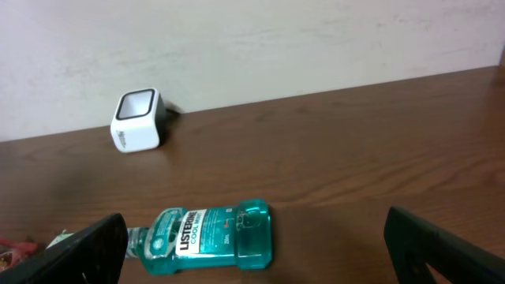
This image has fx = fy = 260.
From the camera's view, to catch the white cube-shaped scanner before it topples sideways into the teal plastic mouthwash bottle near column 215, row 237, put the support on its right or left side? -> Right
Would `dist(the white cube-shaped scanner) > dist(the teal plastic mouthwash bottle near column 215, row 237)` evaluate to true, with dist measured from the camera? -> Yes
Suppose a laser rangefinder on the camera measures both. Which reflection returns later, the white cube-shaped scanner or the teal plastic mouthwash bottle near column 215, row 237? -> The white cube-shaped scanner
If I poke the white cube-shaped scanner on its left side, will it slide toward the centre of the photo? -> Yes
